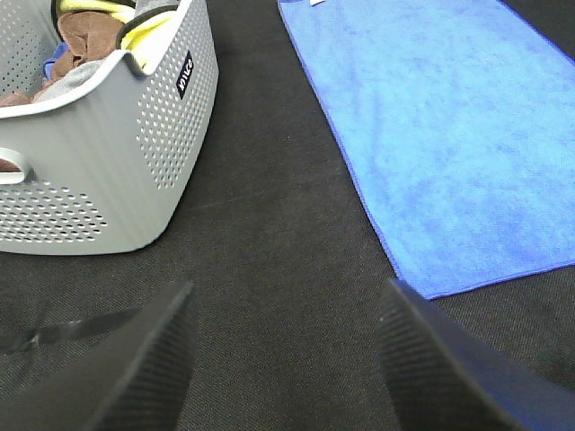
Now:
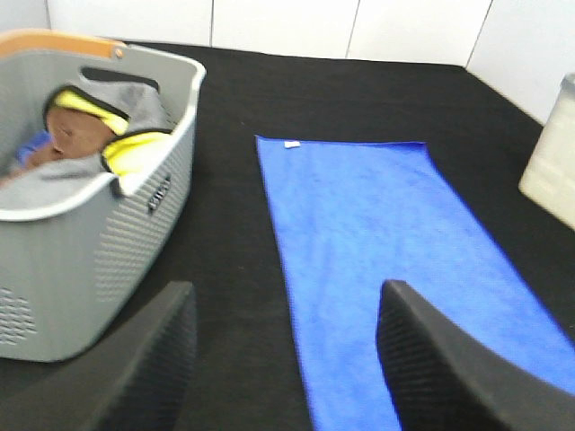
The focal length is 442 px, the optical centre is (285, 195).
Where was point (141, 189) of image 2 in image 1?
[163, 69]
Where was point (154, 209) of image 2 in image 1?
[184, 91]
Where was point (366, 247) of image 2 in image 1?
[417, 89]
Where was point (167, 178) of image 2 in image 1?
[188, 56]
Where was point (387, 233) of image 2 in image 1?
[439, 69]
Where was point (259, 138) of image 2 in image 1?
[281, 2]
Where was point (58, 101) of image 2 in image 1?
[62, 4]
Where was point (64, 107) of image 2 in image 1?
[69, 9]
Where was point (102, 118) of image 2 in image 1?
[110, 12]
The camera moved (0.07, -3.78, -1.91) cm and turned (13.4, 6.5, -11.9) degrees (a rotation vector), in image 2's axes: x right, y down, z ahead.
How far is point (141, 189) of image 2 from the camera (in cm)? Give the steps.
Match in image 1: (163, 69)
Lens distortion: small
Without the rotation = (163, 69) rotated by (-13.4, -6.5, 11.9) degrees = (132, 146)
Disparity in y = 146 - 189 = -43 px
Pixels from centre = 146 - 195 = -49 px
Depth = (focal length * move down - pixels from centre * move ahead) / disparity = (442 * (-3.78) - (-49) * (-1.91)) / (-43) = (-1670.76 - 93.59) / (-43) = -1764.35 / (-43) = 41.0 cm
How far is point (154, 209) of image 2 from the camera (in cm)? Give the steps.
Match in image 1: (184, 91)
Lens distortion: small
Without the rotation = (184, 91) rotated by (-13.4, -6.5, 11.9) degrees = (147, 171)
Disparity in y = 171 - 209 = -38 px
Pixels from centre = 171 - 195 = -24 px
Depth = (focal length * move down - pixels from centre * move ahead) / disparity = (442 * (-3.78) - (-24) * (-1.91)) / (-38) = (-1670.76 - 45.84) / (-38) = -1716.6 / (-38) = 45.2 cm
